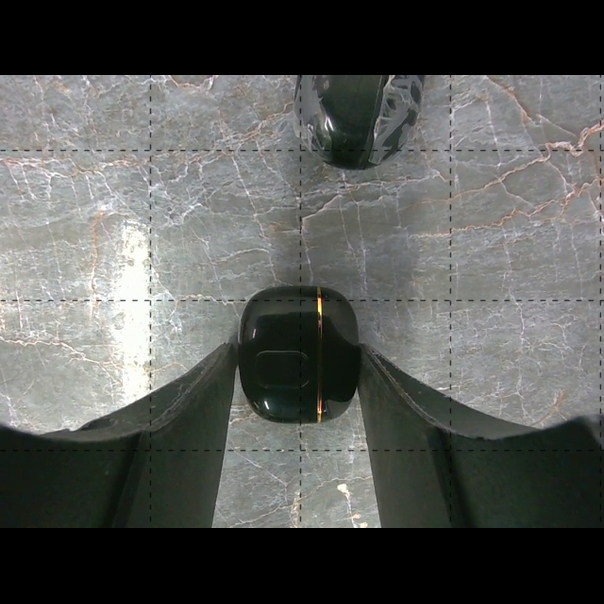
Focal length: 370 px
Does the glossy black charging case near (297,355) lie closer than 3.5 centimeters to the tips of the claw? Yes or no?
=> Yes
